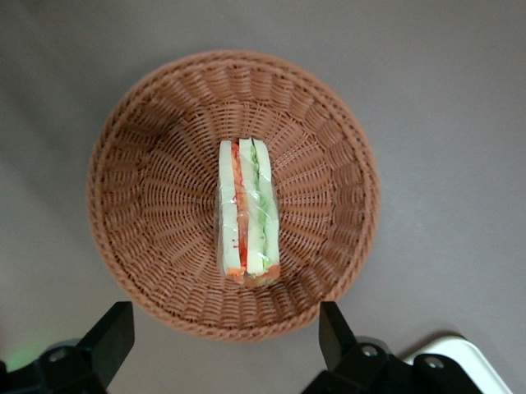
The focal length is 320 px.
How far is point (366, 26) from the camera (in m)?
0.327
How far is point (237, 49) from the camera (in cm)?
33.8
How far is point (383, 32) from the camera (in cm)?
32.7
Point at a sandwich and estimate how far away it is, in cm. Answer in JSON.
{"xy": [246, 209], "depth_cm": 27.1}
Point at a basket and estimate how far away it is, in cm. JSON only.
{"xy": [157, 164], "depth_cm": 35.3}
